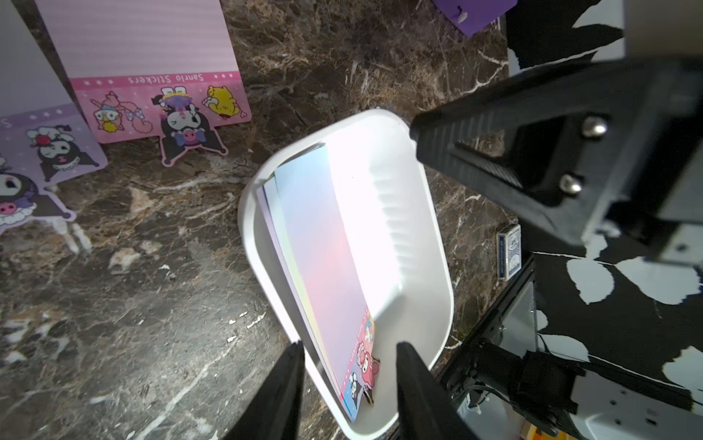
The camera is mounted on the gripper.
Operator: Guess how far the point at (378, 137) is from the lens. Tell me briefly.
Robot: 22.1 cm.
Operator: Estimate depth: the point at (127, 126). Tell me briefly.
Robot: The camera is 15.2 cm from the point at (127, 126).
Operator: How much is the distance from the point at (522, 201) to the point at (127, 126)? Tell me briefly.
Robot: The distance is about 21.8 cm.
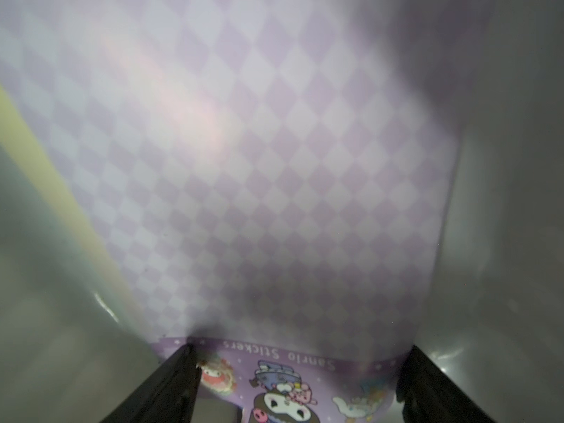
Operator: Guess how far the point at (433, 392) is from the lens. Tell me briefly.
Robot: 6.5 cm.
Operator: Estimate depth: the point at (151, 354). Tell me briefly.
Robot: The camera is 10.9 cm from the point at (151, 354).
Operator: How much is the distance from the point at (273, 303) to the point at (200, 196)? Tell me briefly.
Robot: The distance is about 3.9 cm.
